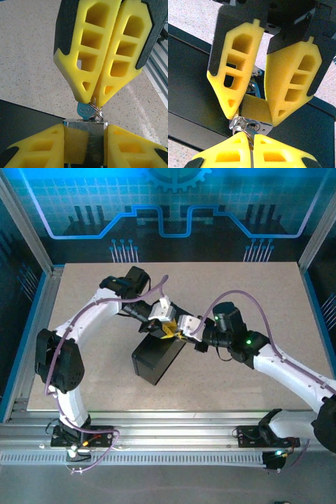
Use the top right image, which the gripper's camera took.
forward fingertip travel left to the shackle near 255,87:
6.7 cm
